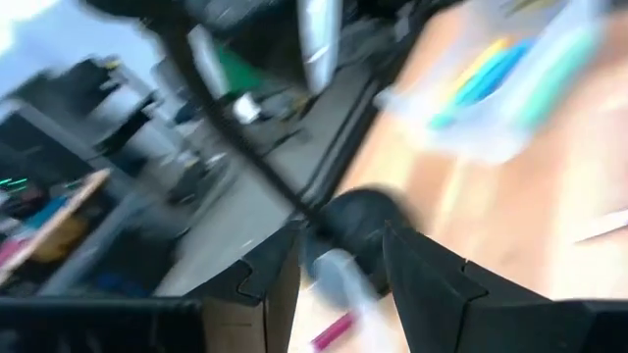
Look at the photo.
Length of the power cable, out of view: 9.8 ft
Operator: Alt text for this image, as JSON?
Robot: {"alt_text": "Blurry, tilted view past a gripper's dark jaws of a wooden tabletop with colorful items in a clear plastic bag and a cluttered room behind"}
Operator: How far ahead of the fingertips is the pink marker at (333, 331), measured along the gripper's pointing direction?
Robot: Approximately 11.7 centimeters.
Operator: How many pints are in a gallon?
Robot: There are 8 pints in a gallon.
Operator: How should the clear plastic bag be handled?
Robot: Grip it gently and lift it slowly so the thin plastic doesn't tear or spill what's inside.
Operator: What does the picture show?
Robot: A blurry, tilted view past two dark gripper jaws shows a light wooden tabletop with a clear bag of colorful items, a dark round object and a cluttered room beyond.
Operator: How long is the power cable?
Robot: 9.8 ft
